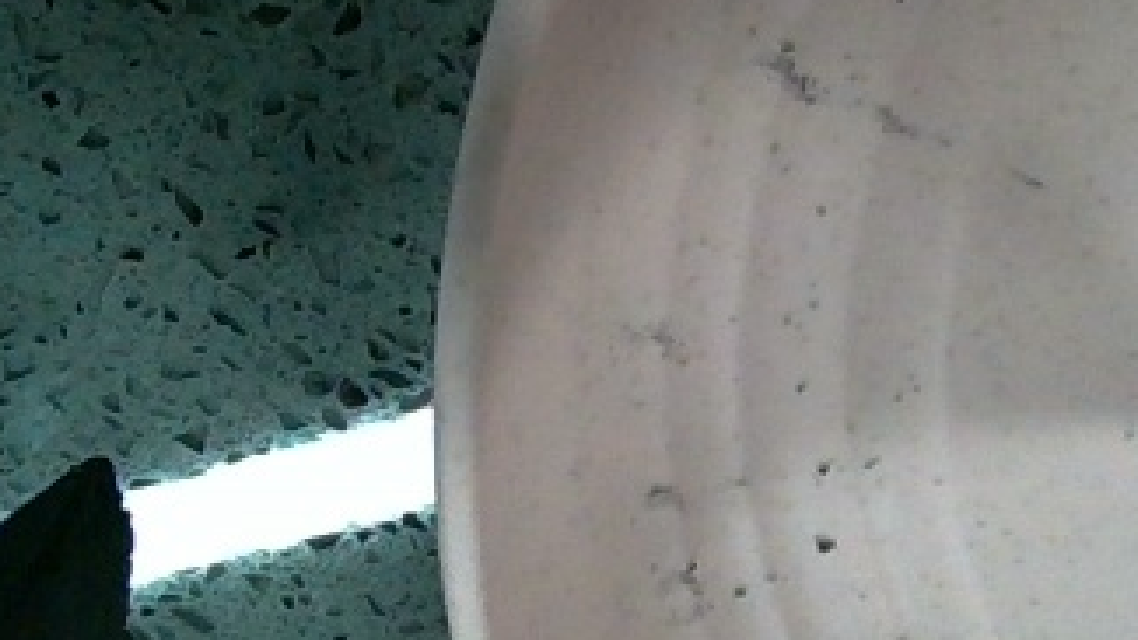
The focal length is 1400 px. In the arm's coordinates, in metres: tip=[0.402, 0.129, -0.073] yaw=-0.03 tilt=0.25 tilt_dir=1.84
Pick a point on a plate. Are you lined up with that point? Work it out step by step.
Plate: pixel (1087, 78)
Going straight down, the gripper lands at: (695, 414)
Error right in the image ≈ 0.029 m
Error up in the image ≈ 0.030 m
Image right, in the arm's axes = (cos(yaw), sin(yaw)) = (cos(-0.03), sin(-0.03)) = (1.000, -0.030)
Image up, in the arm's axes = (-sin(yaw), cos(yaw)) = (0.030, 1.000)
Move = error right × image right + error up × image up = 0.029 × (1.000, -0.030) + 0.030 × (0.030, 1.000) = (0.030, 0.029) m
Target = tip + move = (0.402, 0.129) + (0.030, 0.029) = (0.432, 0.158) m
Distance to move = √(0.030² + 0.029²) = 0.042 m
Lined up (within 0.02 m)? 0.042 ≥ 0.02, so no
